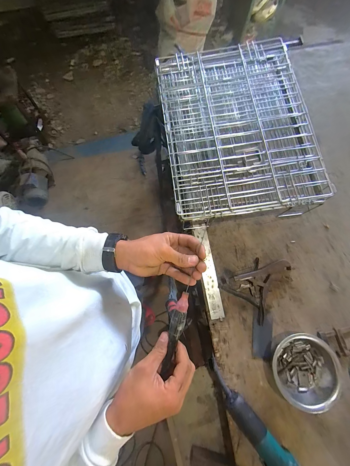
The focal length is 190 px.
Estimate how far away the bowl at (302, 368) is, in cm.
56.1
